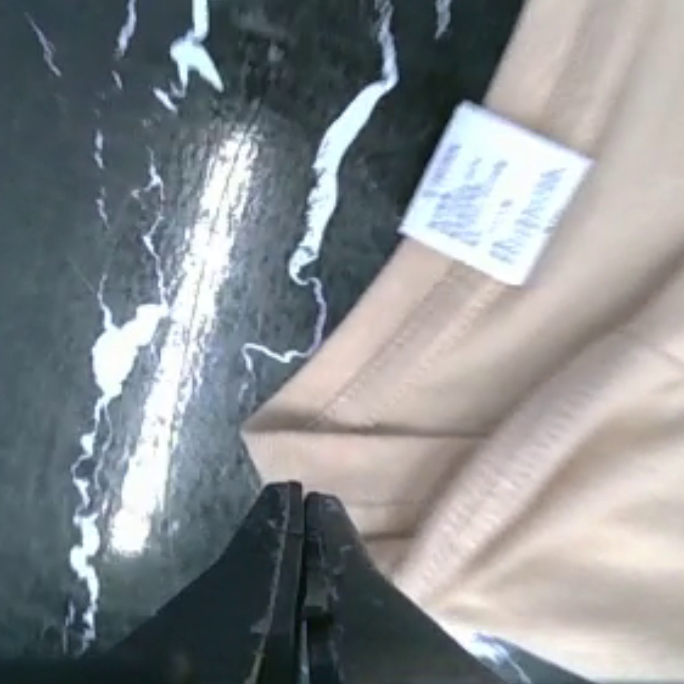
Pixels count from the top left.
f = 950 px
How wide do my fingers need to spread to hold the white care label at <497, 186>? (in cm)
3.1
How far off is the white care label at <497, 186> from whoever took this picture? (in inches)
8.2
